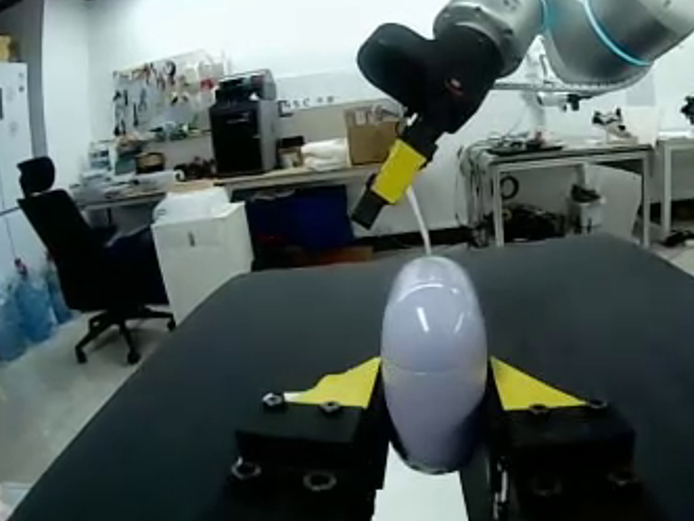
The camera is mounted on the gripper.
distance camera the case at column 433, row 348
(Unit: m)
About 0.086 m.
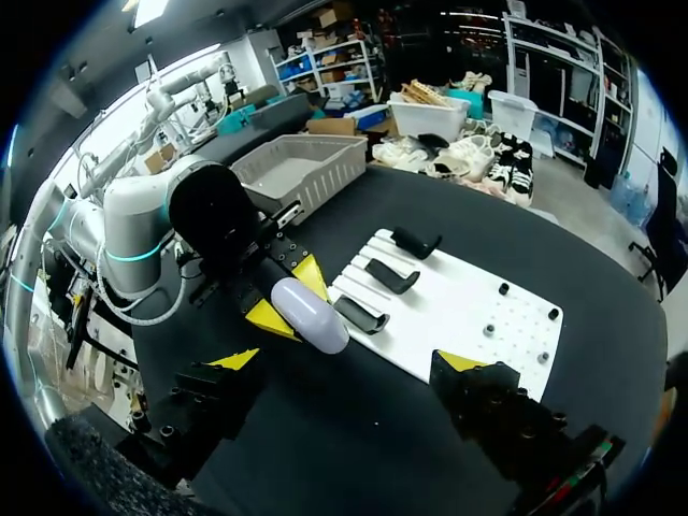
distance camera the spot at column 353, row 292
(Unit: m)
About 0.287 m.
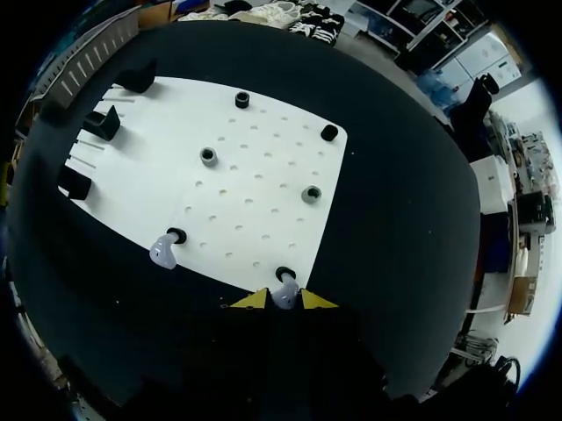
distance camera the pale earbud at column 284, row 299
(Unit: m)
About 0.086 m.
